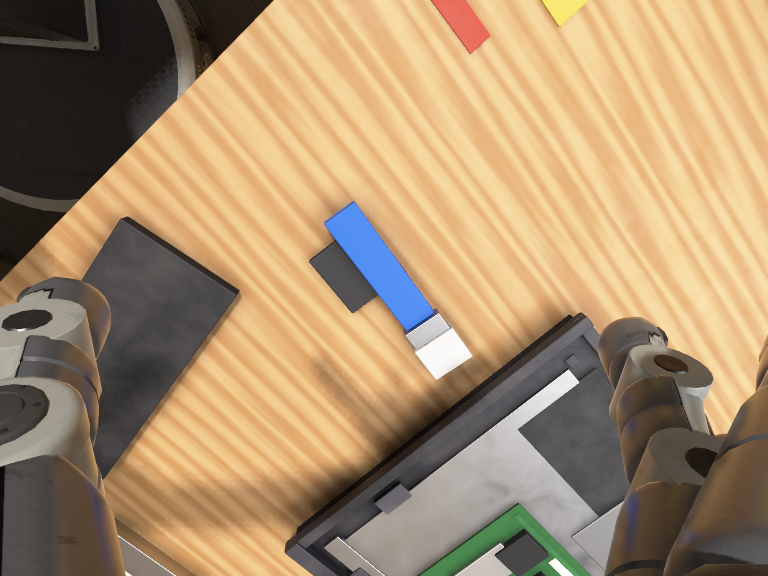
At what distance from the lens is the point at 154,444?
26.82 inches

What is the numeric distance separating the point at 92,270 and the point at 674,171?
2.407 feet

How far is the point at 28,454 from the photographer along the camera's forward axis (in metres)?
0.083

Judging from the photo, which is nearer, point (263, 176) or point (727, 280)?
point (263, 176)

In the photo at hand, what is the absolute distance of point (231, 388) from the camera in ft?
2.174

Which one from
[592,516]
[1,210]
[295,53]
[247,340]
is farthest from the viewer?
[1,210]

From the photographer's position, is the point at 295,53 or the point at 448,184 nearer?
the point at 295,53

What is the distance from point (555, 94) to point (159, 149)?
1.552ft

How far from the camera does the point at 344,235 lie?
57.5 centimetres

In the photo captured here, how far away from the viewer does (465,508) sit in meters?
0.707

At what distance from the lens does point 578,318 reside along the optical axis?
623mm

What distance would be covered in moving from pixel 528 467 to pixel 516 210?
0.368 meters

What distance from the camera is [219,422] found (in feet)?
2.222

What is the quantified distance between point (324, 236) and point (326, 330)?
0.420 ft

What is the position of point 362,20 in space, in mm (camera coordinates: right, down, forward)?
(-24, -299, 537)

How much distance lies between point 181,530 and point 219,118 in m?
0.601

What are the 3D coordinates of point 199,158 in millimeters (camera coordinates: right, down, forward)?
(-219, -153, 569)

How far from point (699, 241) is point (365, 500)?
22.70 inches

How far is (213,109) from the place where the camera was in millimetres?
554

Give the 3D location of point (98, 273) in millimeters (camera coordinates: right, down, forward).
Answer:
(-346, -18, 583)

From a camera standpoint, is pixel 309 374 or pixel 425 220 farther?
pixel 309 374

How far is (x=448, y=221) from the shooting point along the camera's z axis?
0.612m

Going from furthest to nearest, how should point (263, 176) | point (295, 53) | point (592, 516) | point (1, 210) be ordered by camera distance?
point (1, 210), point (592, 516), point (263, 176), point (295, 53)
